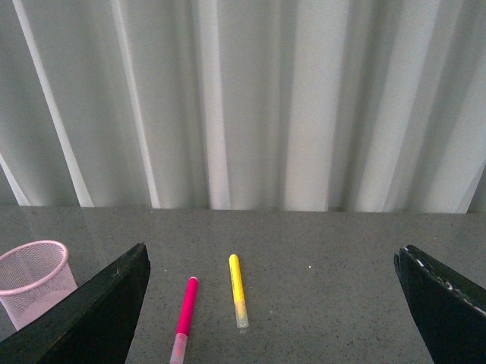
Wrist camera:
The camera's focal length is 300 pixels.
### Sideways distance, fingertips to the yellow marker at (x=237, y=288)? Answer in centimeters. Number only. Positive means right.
-1.7

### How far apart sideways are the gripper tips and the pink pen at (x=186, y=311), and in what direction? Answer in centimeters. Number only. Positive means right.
-8.7

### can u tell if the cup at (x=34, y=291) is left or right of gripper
left

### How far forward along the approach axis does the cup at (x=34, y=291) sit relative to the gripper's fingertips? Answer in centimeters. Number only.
16.1

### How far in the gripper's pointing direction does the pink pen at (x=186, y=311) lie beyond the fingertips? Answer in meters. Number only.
0.196

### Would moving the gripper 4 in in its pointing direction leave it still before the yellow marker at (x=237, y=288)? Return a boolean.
true

